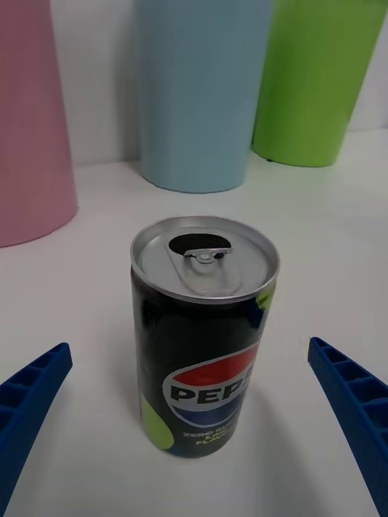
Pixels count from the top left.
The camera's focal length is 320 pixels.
What width must the gripper clear to close on the can in mm?
~47 mm
What is the real-world size of the can at its longest in mm?
~110 mm
